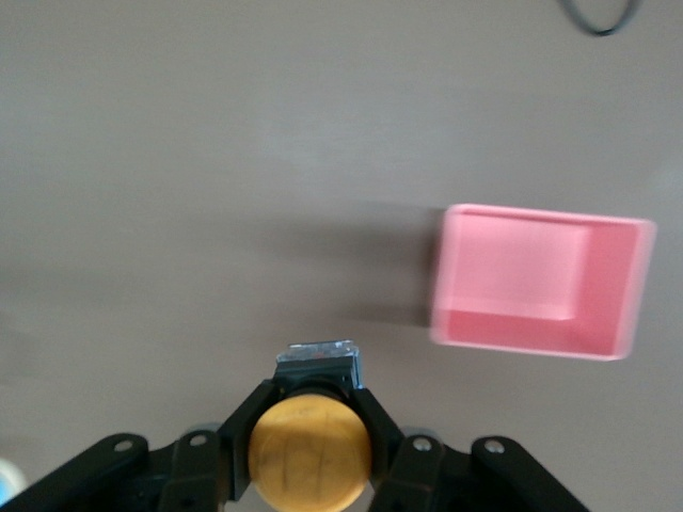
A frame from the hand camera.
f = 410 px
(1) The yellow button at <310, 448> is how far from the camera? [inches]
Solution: From where the picture was taken, the yellow button at <310, 448> is about 4.7 in away.
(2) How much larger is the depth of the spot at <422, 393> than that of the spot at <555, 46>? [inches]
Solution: With the spot at <555, 46> set to zero depth, the spot at <422, 393> sits at 2.3 in.
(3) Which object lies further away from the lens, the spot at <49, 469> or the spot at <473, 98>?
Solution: Looking at the spot at <49, 469> and the spot at <473, 98>, the one further back is the spot at <49, 469>.
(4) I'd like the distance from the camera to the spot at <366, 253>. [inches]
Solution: The scene depth at the spot at <366, 253> is 14.9 in.
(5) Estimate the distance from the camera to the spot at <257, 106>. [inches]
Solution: The range from the camera to the spot at <257, 106> is 14.2 in.
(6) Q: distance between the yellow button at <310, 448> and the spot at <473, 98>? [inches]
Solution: The spot at <473, 98> lies at a distance from the yellow button at <310, 448> of about 12.7 in.
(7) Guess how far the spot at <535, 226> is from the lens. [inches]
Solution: The distance between the camera and the spot at <535, 226> comes out to 14.4 in.
